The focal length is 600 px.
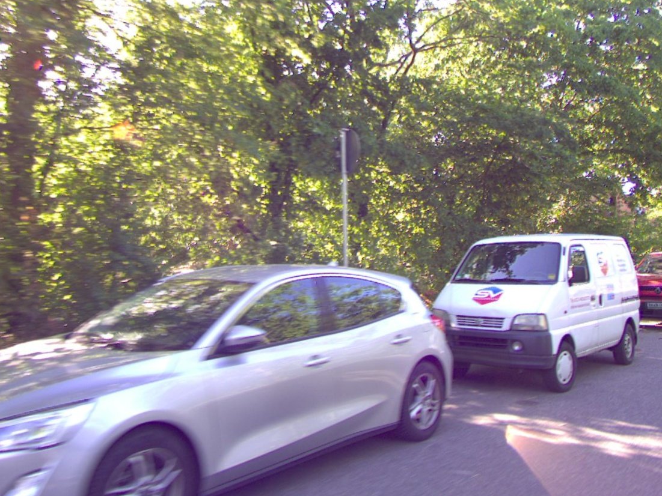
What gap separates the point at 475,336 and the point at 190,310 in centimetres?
393

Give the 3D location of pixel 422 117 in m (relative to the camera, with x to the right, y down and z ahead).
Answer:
(1.95, -2.72, 13.12)

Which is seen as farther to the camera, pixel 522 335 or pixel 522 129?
pixel 522 129

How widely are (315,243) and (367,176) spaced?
5.60 meters

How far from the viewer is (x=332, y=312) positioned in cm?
451

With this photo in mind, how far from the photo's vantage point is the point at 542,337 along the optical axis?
657cm

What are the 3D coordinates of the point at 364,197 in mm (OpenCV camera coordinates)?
(765, -1160, 14466)

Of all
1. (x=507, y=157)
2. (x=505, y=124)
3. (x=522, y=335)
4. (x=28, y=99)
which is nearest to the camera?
(x=28, y=99)

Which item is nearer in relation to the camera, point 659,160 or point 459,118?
point 459,118

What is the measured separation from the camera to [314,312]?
14.3ft

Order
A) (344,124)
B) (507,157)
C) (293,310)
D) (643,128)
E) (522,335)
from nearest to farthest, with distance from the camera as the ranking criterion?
(293,310) → (522,335) → (344,124) → (507,157) → (643,128)

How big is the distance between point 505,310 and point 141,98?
176 inches

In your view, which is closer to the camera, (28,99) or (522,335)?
(28,99)

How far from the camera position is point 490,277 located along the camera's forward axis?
28.0ft

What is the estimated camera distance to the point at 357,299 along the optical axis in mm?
5154

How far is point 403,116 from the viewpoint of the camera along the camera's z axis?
13.5m

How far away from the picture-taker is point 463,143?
11.6 metres

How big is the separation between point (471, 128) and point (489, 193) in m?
1.86

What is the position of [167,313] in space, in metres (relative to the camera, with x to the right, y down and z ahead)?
(-1.07, 0.41, 3.80)

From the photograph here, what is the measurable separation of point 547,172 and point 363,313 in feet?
27.8

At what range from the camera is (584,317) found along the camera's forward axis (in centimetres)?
730

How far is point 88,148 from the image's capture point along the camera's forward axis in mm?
10637

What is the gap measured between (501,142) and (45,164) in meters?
8.09
